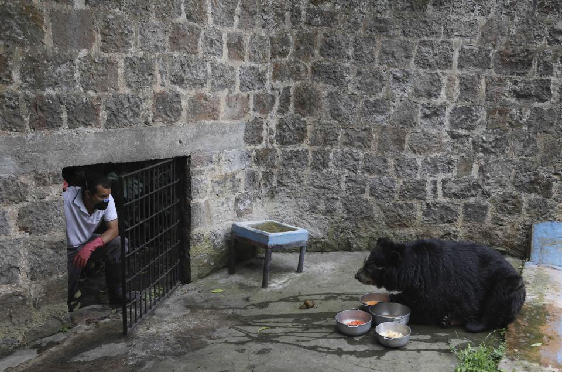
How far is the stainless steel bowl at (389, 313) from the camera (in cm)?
474.2
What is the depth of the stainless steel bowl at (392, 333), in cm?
434.0
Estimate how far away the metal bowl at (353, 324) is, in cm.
459.8
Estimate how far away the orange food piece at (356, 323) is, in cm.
463.7
